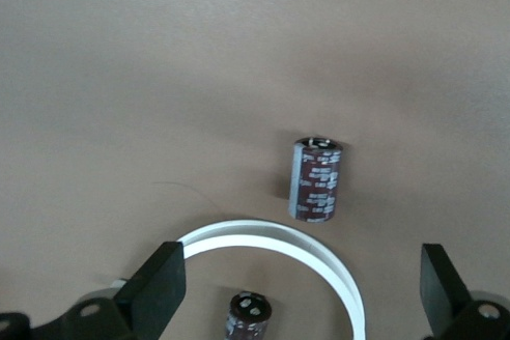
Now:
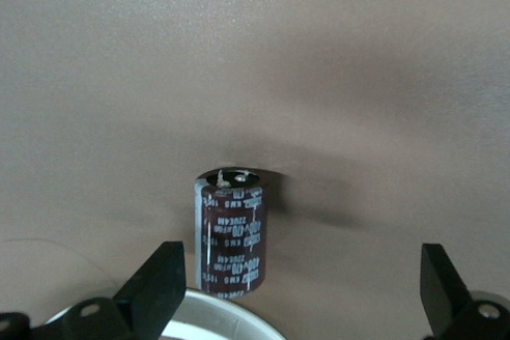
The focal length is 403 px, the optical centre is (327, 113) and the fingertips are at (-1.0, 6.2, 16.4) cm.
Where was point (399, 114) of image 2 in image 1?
[428, 106]
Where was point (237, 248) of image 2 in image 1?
[323, 188]
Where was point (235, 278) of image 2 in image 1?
[320, 209]
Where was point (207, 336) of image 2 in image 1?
[296, 250]
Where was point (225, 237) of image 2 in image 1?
[316, 181]
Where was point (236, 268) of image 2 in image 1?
[321, 202]
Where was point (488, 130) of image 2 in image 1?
[490, 119]
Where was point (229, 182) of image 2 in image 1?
[317, 146]
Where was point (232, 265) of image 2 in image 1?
[318, 200]
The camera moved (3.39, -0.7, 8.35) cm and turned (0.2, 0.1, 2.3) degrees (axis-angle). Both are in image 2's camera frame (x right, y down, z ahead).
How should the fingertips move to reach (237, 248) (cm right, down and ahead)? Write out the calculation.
Match in image 1: (323, 188)
Lens distortion: small
With the camera's turn undone = (323, 188) rotated by (-0.2, -0.1, -2.3) degrees = (325, 190)
Disparity in x = 325 - 237 = 88 px
Pixels from centre = 325 - 327 = -2 px
Depth = (focal length * move right - pixels from centre * move ahead) / disparity = (403 * 3.39 - (-2) * 8.35) / 88 = (1366.17 - (-16.7)) / 88 = 1382.87 / 88 = 15.7 cm
Right of the camera = (x - centre x) * depth / focal length = (237 - 327) * 15.7 / 403 = -3.5 cm
Down from the camera = (y - centre y) * depth / focal length = (248 - 113) * 15.7 / 403 = 5.3 cm
Offset = (right, down, depth) - fingertips = (-3.5, 5.3, 15.7) - (-1.0, 6.2, 16.4) = (-2.5, -0.9, -0.7) cm
Is that point where the fingertips would close? maybe
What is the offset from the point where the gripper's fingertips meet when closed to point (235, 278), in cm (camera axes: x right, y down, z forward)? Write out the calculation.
Match in image 1: (320, 209)
Lens distortion: small
With the camera's turn undone = (320, 209) rotated by (-0.2, -0.1, -2.3) degrees = (323, 211)
Disparity in x = 323 - 235 = 88 px
Pixels from centre = 323 - 327 = -4 px
Depth = (focal length * move right - pixels from centre * move ahead) / disparity = (403 * 3.39 - (-4) * 8.35) / 88 = (1366.17 - (-33.4)) / 88 = 1399.57 / 88 = 15.9 cm
Right of the camera = (x - centre x) * depth / focal length = (235 - 327) * 15.9 / 403 = -3.6 cm
Down from the camera = (y - centre y) * depth / focal length = (278 - 113) * 15.9 / 403 = 6.5 cm
Offset = (right, down, depth) - fingertips = (-3.6, 6.5, 15.9) - (-1.0, 6.2, 16.4) = (-2.6, 0.3, -0.5) cm
Is that point where the fingertips would close? maybe
